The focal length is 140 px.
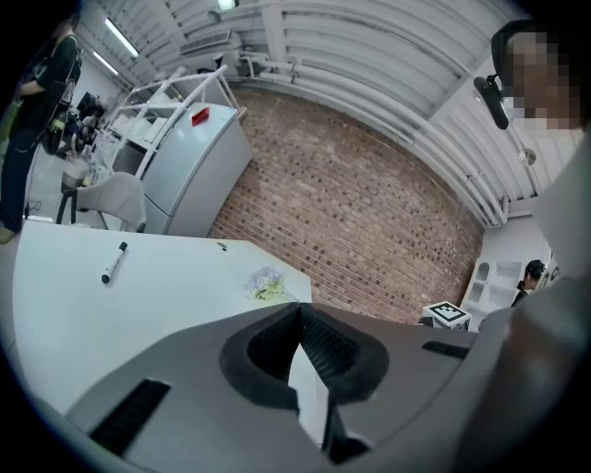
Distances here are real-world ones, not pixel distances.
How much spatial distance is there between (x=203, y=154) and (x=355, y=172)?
52.96 inches

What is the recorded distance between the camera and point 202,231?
3.831 feet

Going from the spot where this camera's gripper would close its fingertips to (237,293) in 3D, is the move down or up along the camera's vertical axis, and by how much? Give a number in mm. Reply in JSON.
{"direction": "down", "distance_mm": 130}

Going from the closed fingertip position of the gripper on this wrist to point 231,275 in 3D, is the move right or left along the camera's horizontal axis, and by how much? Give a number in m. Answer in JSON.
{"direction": "left", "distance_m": 0.248}

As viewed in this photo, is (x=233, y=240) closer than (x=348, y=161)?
Yes

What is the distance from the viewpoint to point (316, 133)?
1347mm

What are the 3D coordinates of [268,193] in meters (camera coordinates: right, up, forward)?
(-0.291, 0.400, 1.332)

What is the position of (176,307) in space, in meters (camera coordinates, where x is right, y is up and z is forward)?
(-0.241, -0.147, 0.208)

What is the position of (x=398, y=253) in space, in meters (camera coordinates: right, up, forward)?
(1.052, -0.206, 1.266)

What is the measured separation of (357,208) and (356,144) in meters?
0.74

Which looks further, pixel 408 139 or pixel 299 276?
pixel 408 139

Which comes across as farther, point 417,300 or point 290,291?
point 417,300

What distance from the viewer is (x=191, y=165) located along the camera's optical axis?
28.81 inches

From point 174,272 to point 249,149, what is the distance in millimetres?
1259

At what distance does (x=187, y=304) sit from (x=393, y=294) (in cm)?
169.1

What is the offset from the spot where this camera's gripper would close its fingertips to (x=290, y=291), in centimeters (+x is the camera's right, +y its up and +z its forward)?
(-4.2, -22.0, 52.2)

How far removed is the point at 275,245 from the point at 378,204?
1107mm

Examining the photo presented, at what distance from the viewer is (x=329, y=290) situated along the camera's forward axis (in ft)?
4.17

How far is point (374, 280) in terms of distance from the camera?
126.3cm

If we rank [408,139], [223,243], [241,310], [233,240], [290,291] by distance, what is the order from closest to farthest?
[241,310] → [290,291] → [223,243] → [233,240] → [408,139]

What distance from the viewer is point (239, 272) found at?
1.748 feet

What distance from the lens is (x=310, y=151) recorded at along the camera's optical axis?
1339 millimetres

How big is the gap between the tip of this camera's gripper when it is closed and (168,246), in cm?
51.1

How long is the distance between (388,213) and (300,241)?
0.95m

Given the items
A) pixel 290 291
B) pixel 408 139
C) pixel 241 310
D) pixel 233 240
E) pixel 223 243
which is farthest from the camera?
pixel 408 139

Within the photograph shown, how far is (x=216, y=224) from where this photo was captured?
132.7 centimetres

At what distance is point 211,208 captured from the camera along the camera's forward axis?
1.14 m
